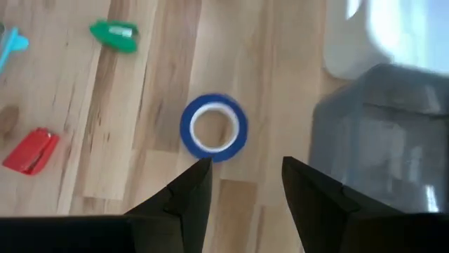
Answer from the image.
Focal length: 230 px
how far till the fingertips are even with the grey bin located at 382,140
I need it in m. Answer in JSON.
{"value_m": 0.133}
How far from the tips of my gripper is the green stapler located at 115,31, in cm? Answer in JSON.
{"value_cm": 18.1}
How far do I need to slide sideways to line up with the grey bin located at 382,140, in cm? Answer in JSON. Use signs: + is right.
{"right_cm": 16.0}
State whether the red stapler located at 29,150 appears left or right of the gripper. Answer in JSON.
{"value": "left"}
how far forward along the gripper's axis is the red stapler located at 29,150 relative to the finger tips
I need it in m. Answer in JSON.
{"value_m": 0.071}
